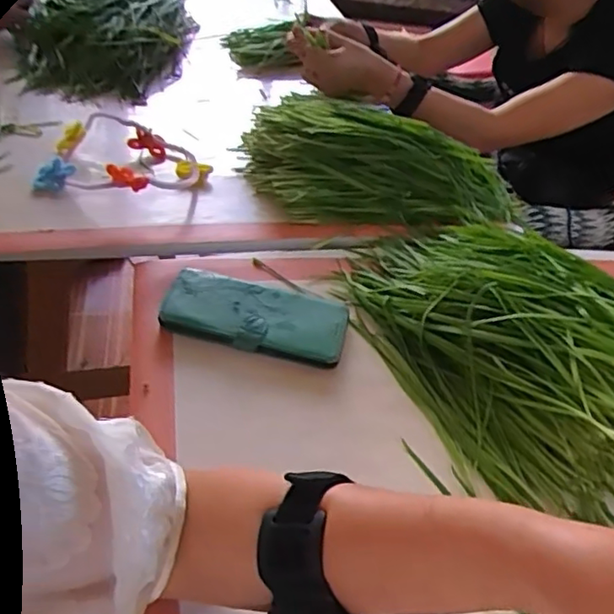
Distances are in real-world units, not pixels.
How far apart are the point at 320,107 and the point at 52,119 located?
334mm

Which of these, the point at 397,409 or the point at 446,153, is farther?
the point at 446,153

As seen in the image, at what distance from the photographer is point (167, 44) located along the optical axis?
35.89 inches

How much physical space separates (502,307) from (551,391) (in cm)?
8.6

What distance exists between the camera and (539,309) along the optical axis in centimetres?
51.9

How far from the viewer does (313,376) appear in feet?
1.77

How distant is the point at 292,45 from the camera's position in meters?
0.90

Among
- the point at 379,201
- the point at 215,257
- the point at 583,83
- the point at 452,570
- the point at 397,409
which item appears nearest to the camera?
the point at 452,570

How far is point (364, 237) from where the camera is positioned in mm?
698

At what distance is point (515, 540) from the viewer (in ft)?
0.81

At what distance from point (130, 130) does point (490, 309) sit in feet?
1.52

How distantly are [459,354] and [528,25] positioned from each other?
888 mm

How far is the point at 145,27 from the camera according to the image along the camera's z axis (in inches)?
35.57

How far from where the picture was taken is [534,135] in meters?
0.97

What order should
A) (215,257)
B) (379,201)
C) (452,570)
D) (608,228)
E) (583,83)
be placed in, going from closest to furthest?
(452,570) → (215,257) → (379,201) → (583,83) → (608,228)

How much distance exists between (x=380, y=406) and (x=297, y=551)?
0.22 metres

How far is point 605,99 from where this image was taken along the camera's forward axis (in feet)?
3.09

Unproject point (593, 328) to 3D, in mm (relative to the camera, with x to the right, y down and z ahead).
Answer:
(229, 17, 497)

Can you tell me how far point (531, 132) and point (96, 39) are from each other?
0.66 meters

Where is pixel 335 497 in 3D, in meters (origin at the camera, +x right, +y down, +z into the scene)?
(0.014, 0.096, 0.314)

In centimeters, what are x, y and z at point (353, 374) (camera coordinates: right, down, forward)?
(4.1, 5.8, 53.6)

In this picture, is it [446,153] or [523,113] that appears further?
[523,113]

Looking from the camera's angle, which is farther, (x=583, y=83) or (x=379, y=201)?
(x=583, y=83)
